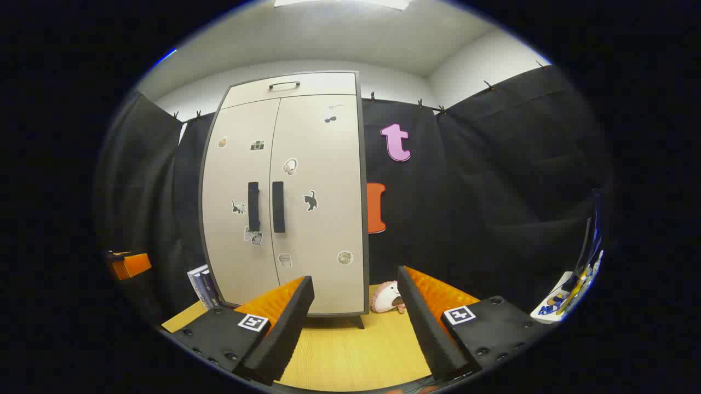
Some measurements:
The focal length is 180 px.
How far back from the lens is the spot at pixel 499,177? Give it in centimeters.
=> About 72.1 cm
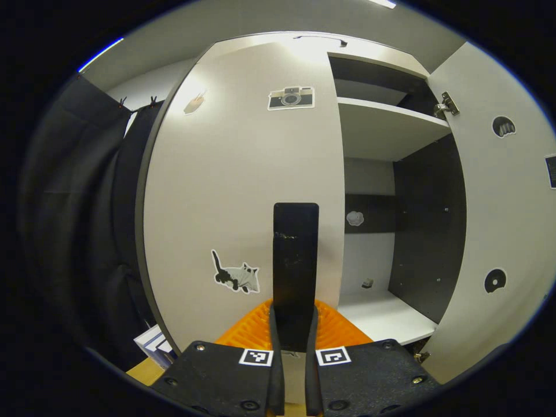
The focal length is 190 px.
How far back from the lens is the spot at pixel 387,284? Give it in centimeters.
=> About 46.6 cm
